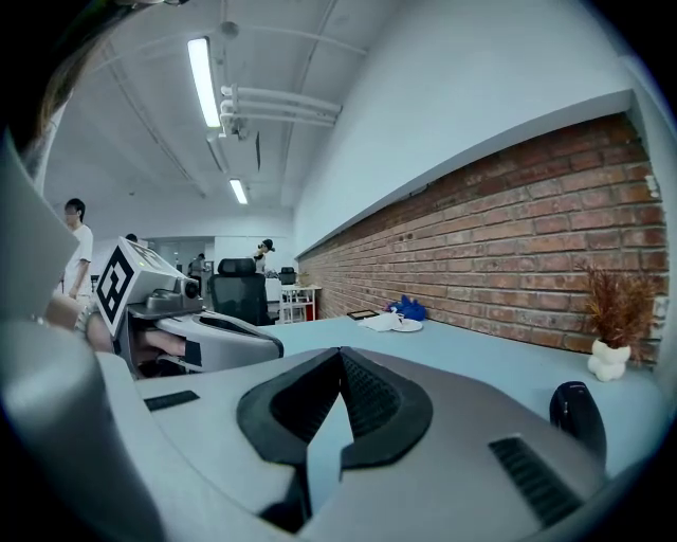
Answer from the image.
Along the viewing axis, the point at 305,167 lies beyond the point at 402,173 by 220 cm.
